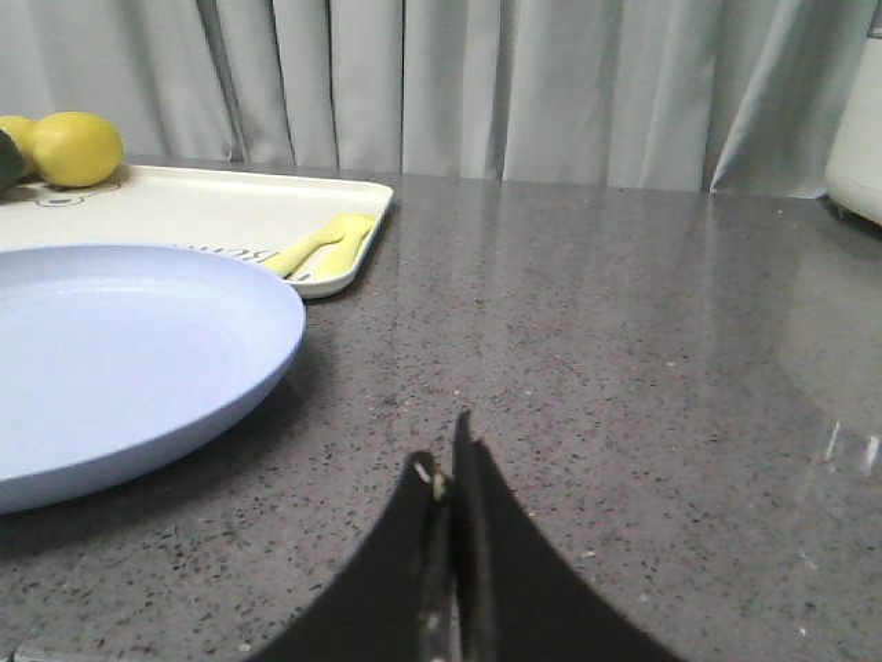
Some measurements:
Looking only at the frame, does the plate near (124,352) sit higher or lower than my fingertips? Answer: Higher
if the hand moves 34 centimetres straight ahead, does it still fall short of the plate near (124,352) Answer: No
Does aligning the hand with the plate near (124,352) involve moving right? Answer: No
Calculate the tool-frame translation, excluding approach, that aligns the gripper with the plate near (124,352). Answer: Left 16.0 centimetres, down 6.6 centimetres
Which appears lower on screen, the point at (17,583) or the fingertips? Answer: The point at (17,583)
